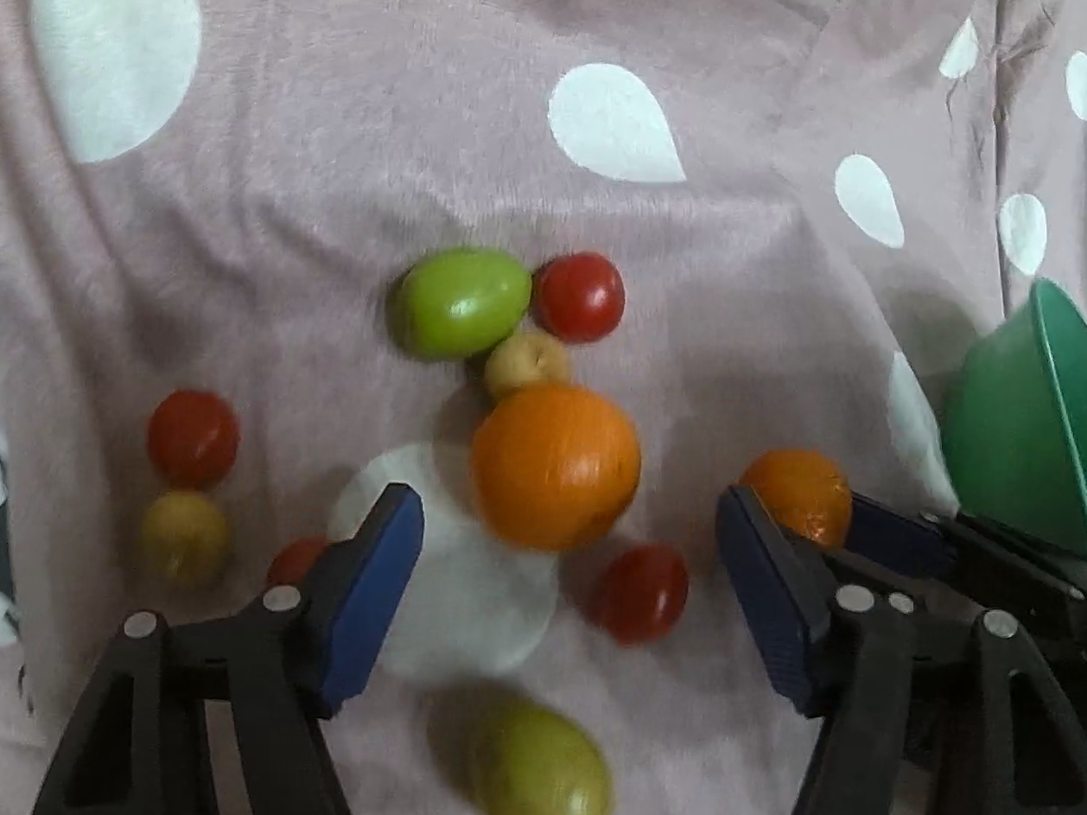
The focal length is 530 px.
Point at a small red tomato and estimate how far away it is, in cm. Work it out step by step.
Pixel: (578, 294)
Endpoints: (574, 254), (584, 343)
Size in the image = √((584 − 574)² + (343 − 254)²) = 90 px
Actual size ≈ 2.9 cm
Depth = focal length × actual size / size in the image = 530 × 2.9 / 90 = 17.1 cm
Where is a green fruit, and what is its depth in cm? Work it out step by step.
Pixel: (458, 302)
Endpoints: (395, 303), (528, 303)
Size in the image = 528 − 395 = 133 px
Actual size ≈ 4.0 cm
Depth = focal length × actual size / size in the image = 530 × 4.0 / 133 = 15.9 cm
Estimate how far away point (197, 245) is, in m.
0.119
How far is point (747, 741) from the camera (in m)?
0.130
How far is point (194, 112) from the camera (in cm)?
10.7
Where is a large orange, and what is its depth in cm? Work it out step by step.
Pixel: (555, 457)
Endpoints: (471, 467), (640, 467)
Size in the image = 640 − 471 = 169 px
Actual size ≈ 4.2 cm
Depth = focal length × actual size / size in the image = 530 × 4.2 / 169 = 13.2 cm
